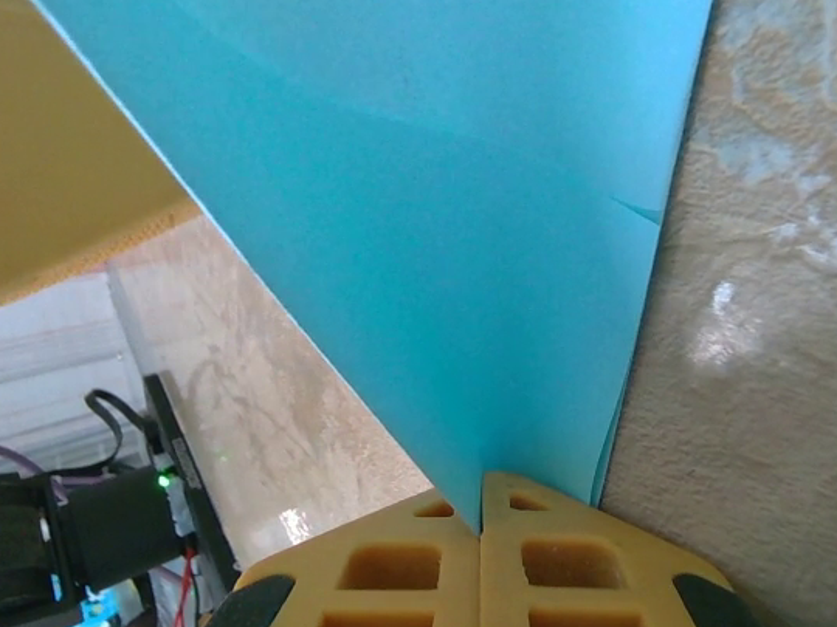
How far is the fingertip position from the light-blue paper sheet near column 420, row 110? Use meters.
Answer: Around 0.060 m
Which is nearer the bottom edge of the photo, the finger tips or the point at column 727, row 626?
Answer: The point at column 727, row 626
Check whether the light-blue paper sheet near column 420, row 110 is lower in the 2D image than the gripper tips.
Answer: No
